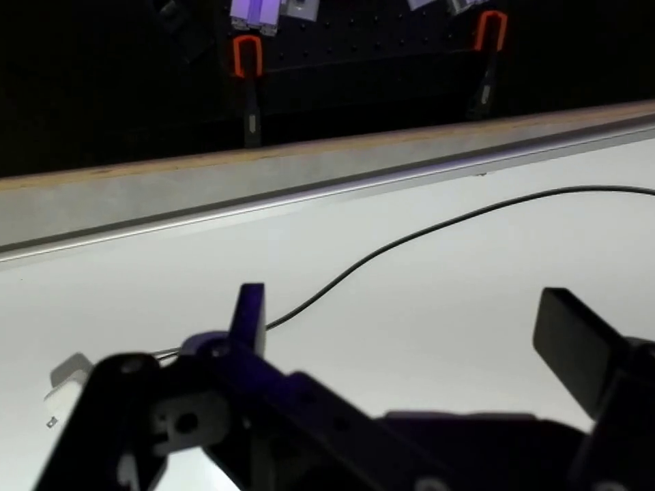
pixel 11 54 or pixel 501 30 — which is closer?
pixel 11 54

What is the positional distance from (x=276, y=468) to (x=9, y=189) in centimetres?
52.2

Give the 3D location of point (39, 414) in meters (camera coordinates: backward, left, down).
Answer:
(-0.542, 0.317, 0.187)

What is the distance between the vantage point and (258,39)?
0.511 meters

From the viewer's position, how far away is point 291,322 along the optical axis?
55.8cm

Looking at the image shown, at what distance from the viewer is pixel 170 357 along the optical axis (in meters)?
0.544

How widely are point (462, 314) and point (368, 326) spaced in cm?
10.9

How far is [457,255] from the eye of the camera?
1.852ft

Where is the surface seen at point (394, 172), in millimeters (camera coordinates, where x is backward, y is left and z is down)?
(-545, -73, -79)

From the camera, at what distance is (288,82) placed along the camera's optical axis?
0.539 metres

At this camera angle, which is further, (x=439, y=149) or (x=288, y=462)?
(x=439, y=149)

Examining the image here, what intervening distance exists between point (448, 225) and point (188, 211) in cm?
28.4

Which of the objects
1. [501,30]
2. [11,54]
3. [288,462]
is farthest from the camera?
[501,30]

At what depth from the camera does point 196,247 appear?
0.531 m

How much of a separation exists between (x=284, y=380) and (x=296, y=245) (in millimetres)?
448

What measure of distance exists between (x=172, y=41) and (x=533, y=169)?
40.8 centimetres

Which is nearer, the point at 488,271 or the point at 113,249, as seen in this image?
the point at 113,249

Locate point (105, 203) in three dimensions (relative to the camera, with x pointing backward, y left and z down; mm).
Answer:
(-516, 232, -44)

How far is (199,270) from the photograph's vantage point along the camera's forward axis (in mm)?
535

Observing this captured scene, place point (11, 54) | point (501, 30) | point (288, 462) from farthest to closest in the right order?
point (501, 30) → point (11, 54) → point (288, 462)

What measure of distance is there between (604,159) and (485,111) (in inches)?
5.77

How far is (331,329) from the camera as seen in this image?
564 millimetres

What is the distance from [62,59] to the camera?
499mm
